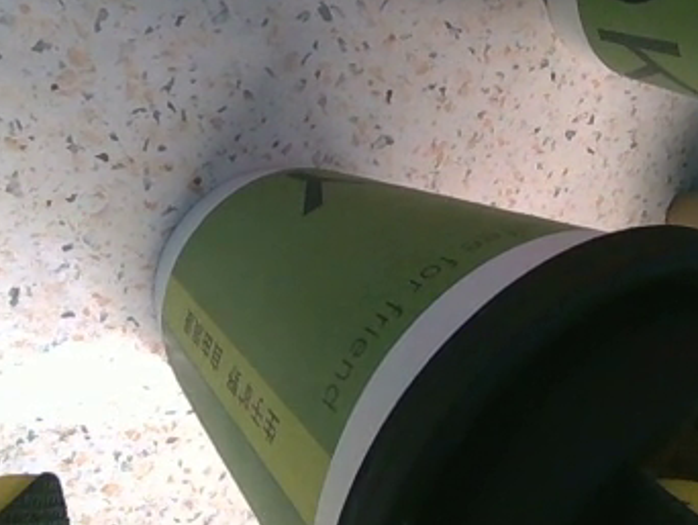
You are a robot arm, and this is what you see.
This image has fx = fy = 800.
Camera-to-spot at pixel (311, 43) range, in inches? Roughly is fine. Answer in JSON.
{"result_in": 7}
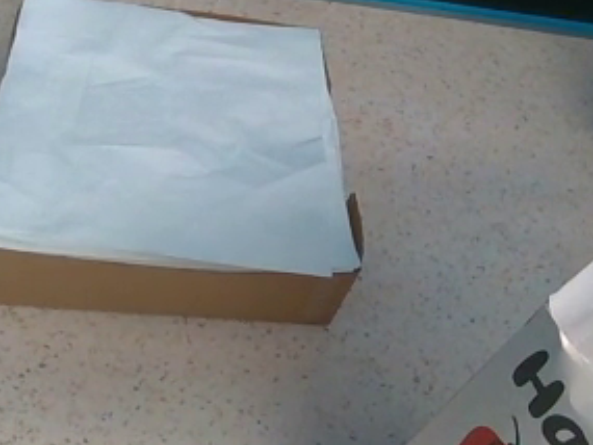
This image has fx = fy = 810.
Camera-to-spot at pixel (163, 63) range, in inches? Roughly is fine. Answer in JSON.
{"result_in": 20}
